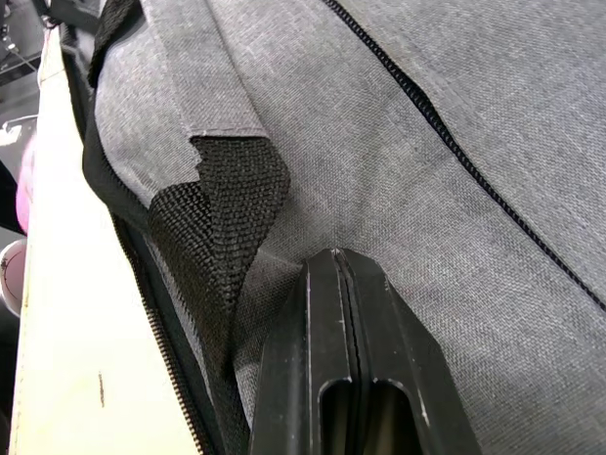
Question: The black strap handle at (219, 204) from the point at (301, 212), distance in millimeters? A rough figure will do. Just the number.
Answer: 26

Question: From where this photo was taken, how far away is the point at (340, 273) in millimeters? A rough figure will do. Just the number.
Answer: 77

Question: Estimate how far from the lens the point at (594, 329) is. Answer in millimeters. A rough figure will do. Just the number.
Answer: 76

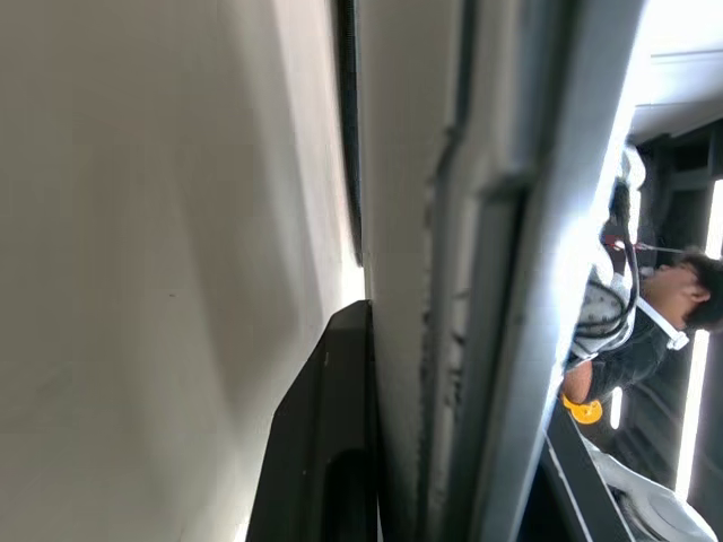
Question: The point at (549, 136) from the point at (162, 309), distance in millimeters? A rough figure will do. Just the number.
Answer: 69

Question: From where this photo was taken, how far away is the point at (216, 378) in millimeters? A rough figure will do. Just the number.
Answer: 94

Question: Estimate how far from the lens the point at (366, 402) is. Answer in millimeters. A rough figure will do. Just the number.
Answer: 62

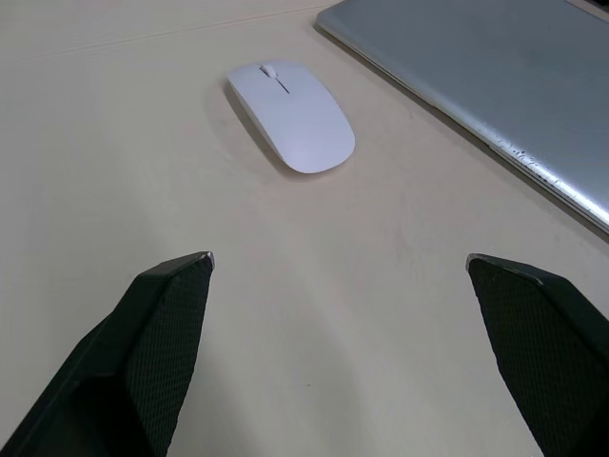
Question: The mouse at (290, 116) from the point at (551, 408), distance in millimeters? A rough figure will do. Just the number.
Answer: 211

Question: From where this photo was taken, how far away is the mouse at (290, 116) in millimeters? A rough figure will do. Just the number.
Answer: 242

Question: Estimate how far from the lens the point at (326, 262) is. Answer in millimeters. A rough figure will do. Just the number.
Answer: 204

